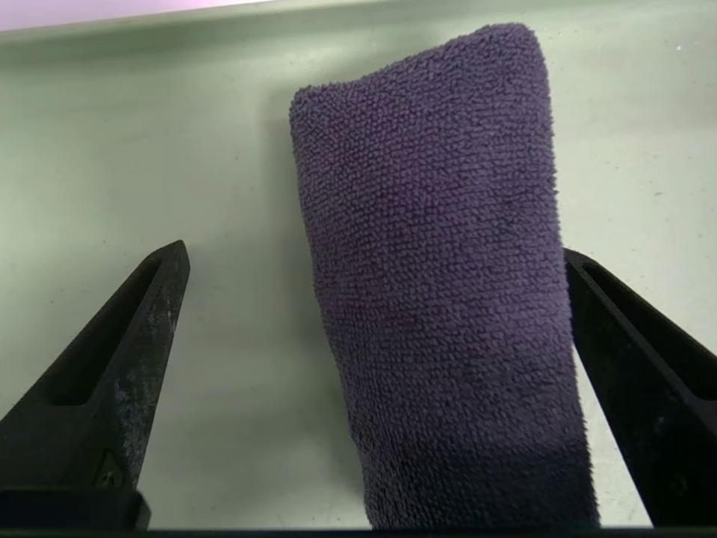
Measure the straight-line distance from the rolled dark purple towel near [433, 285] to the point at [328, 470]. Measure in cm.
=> 7.5 cm.
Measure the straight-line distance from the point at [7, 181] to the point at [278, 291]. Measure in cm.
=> 8.2 cm.
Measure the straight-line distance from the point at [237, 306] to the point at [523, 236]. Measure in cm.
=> 7.9 cm.
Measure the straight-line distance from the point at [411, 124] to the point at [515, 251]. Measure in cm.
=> 3.2 cm.
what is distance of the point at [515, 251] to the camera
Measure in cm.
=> 9.2 cm.
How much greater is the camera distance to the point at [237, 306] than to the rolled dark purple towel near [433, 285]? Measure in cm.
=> 4.3 cm.
